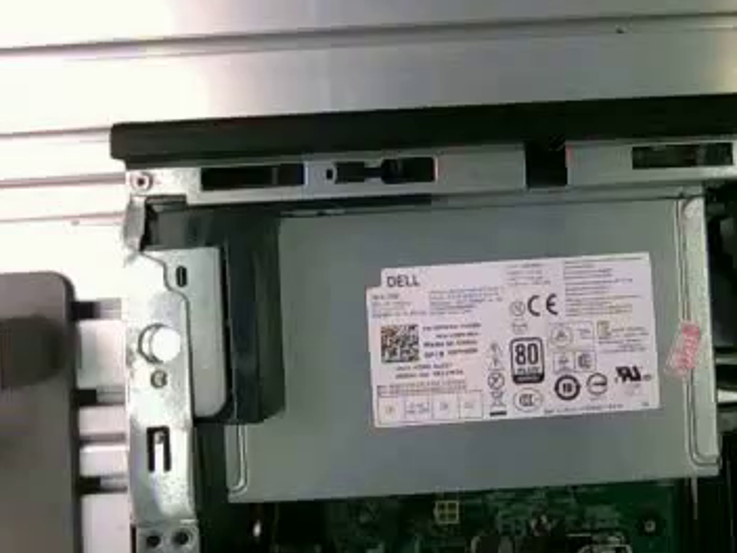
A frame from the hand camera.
Tell me how far into the scene the surface at (x=30, y=271) sits, measured from the camera.
[A] 39.7 cm [B] 87.9 cm [C] 59.1 cm [D] 26.6 cm
Answer: A
Between the surface at (x=568, y=28) and the surface at (x=702, y=432), which is further from where the shot was taken?
[A] the surface at (x=702, y=432) [B] the surface at (x=568, y=28)
Answer: B
depth from camera for the surface at (x=239, y=344)
[A] 66.2 cm [B] 31.6 cm [C] 45.7 cm [D] 21.8 cm
Answer: D
How far away does the surface at (x=470, y=426) sit from the point where this was shot?
[A] 36.1 cm [B] 22.4 cm [C] 94.0 cm [D] 58.3 cm
Answer: B
Give the depth of the surface at (x=380, y=55) relative to the camera.
[A] 75.7 cm [B] 38.1 cm
Answer: B
What distance separates the surface at (x=93, y=369) from the camera?
[A] 142.5 cm [B] 20.8 cm [C] 75.0 cm [D] 39.5 cm
Answer: D
What's the as-the-crow-flies distance from the surface at (x=568, y=28) to the surface at (x=30, y=271)?
[A] 14.9 cm [B] 89.3 cm [C] 49.2 cm [D] 27.1 cm
Answer: D
